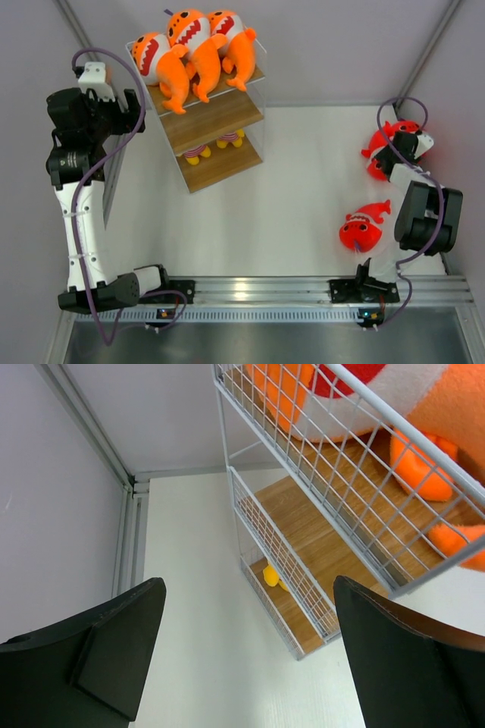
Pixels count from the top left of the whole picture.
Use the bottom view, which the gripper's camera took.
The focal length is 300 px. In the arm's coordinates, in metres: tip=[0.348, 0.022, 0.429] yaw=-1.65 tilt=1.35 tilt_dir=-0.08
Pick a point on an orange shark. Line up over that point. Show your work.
Orange shark: pixel (424, 409)
Going straight down, the gripper lands at: (257, 665)
Gap right in the image ≈ 0.079 m
Gap up in the image ≈ 0.060 m
Image right, in the arm's axes = (cos(yaw), sin(yaw)) = (cos(-1.65), sin(-1.65)) = (-0.079, -0.997)
Image up, in the arm's axes = (-sin(yaw), cos(yaw)) = (0.997, -0.079)
Move = gap right × image right + gap up × image up = 0.079 × (-0.079, -0.997) + 0.060 × (0.997, -0.079) = (0.054, -0.084) m
Goal = tip + move = (0.348, 0.022) + (0.054, -0.084) = (0.402, -0.062) m
Distance to move = √(0.054² + (-0.084)²) = 0.100 m
Already lined up (within 0.02 m)? 0.100 ≥ 0.02, so no
